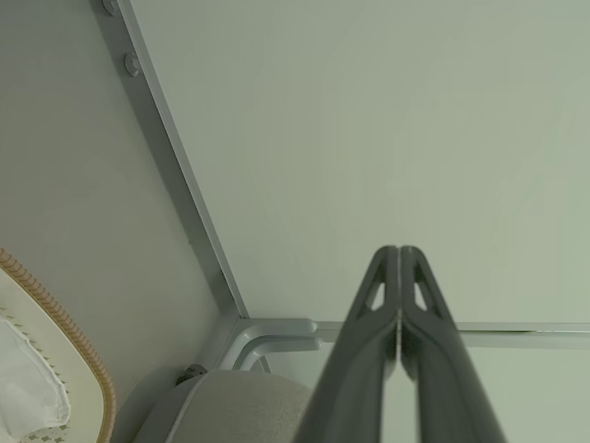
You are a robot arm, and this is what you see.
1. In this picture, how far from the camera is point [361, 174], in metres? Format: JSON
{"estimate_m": 0.698}
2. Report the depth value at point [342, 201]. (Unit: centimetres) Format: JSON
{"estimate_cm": 73.0}
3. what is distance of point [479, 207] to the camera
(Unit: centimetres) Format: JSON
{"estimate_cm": 65.7}
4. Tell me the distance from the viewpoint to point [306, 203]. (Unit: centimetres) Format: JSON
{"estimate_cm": 75.2}
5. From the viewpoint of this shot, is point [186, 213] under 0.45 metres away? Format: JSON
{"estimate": false}
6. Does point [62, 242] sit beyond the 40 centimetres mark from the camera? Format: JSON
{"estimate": true}
